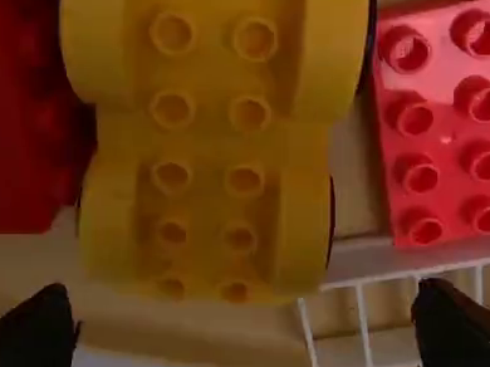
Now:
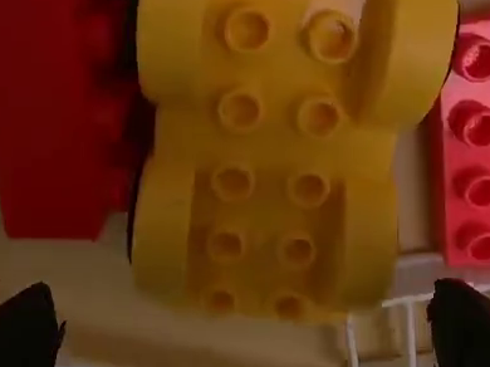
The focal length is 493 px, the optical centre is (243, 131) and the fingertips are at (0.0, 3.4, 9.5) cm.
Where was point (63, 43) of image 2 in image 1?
out of view
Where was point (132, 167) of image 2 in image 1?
[79, 164]
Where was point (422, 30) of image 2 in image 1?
[334, 30]
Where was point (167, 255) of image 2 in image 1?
[115, 247]
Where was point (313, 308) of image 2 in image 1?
[259, 292]
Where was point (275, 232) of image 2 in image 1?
[216, 222]
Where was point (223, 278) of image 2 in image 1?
[170, 266]
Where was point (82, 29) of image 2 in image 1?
[12, 38]
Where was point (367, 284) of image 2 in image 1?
[303, 270]
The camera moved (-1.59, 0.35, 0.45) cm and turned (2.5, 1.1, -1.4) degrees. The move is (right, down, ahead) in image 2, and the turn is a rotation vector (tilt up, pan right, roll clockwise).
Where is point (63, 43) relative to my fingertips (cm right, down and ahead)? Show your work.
Match in image 1: out of view, so can't triangulate
Depth ≈ 8.6 cm
Right of the camera = (x - centre x) · depth / focal length = (63 - 243) · 8.6 / 493 = -3.1 cm
Down from the camera = (y - centre y) · depth / focal length = (43 - 131) · 8.6 / 493 = -1.5 cm
From the fingertips = (right, down, depth) - fingertips = (-3.1, -1.5, 8.6) - (0.0, 3.4, 9.5) = (-3.1, -4.9, -0.9) cm
Between the fingers? no
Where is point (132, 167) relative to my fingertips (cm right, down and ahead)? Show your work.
Match in image 1: (79, 164)
Lens distortion: small
Without the rotation = (79, 164) rotated by (-2.5, -1.1, 1.4) degrees = (67, 182)
Disparity in x = 67 - 132 = -65 px
Pixels from centre = 67 - 243 = -176 px
Depth = (focal length · move right - pixels from centre · move ahead) / disparity = (493 · (-1.59) - (-176) · 0.45) / (-65) = (-783.87 - (-79.2)) / (-65) = -704.67 / (-65) = 10.8 cm
Right of the camera = (x - centre x) · depth / focal length = (132 - 243) · 10.8 / 493 = -2.4 cm
Down from the camera = (y - centre y) · depth / focal length = (167 - 131) · 10.8 / 493 = 0.8 cm
From the fingertips = (right, down, depth) - fingertips = (-2.4, 0.8, 10.8) - (0.0, 3.4, 9.5) = (-2.4, -2.6, 1.3) cm
Between the fingers? no
